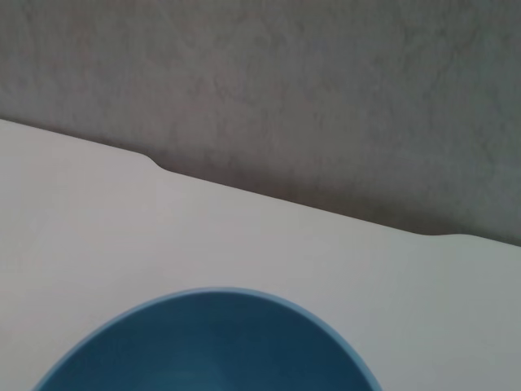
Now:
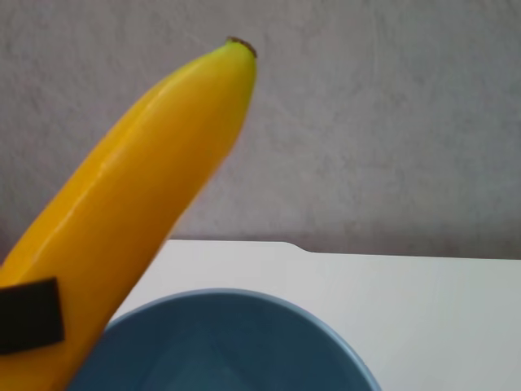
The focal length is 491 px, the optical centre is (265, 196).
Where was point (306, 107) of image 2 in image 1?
[189, 22]
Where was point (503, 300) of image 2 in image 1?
[317, 247]
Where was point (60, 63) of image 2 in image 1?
out of view
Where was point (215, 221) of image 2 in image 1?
[74, 115]
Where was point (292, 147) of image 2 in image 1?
[168, 60]
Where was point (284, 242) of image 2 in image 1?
[141, 154]
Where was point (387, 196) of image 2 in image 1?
[248, 133]
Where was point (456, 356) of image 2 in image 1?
[262, 286]
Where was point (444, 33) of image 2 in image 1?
out of view
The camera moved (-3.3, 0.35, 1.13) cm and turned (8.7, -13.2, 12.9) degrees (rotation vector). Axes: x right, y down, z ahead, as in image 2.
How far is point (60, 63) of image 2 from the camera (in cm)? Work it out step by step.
Match in image 1: out of view, so can't triangulate
Depth ~ 71.6 cm
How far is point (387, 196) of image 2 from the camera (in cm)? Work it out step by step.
Match in image 1: (248, 133)
Lens distortion: small
Without the rotation = (248, 133) rotated by (-8.7, 13.2, -12.9) degrees = (356, 200)
Shift in x = 356 - 387 = -31 px
Pixels from centre = 356 - 265 = 91 px
Depth = (focal length * move right - pixels from centre * move ahead) / shift = (491 * (-3.3) - 91 * 1.13) / (-31) = (-1620.3 - 102.83) / (-31) = -1723.13 / (-31) = 55.6 cm
